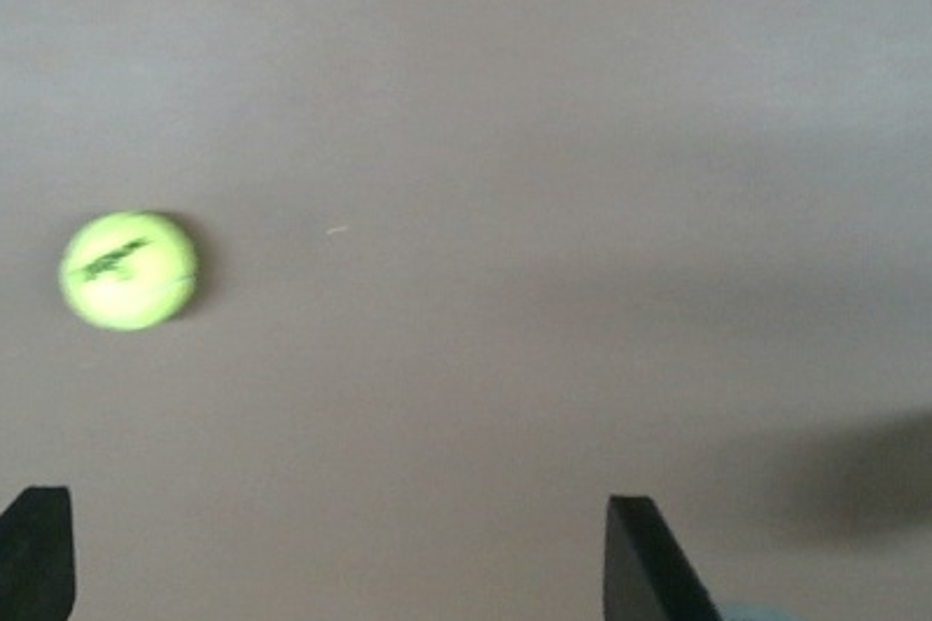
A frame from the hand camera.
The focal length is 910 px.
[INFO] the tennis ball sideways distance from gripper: 142 mm to the left
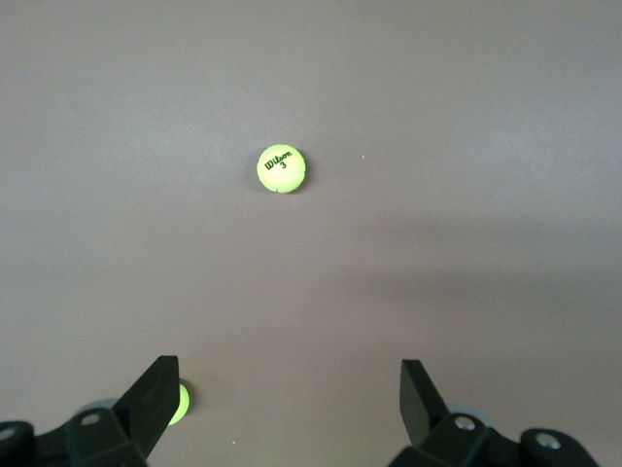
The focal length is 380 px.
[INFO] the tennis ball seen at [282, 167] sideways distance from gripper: 34 mm to the left
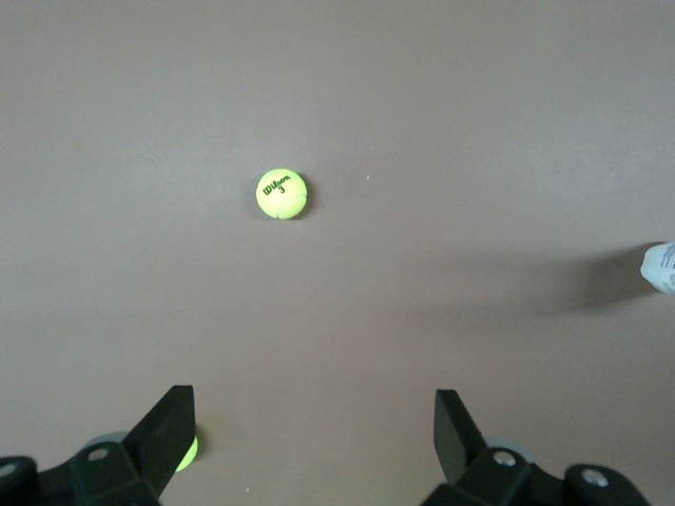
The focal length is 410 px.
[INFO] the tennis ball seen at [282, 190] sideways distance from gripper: 68 mm to the left
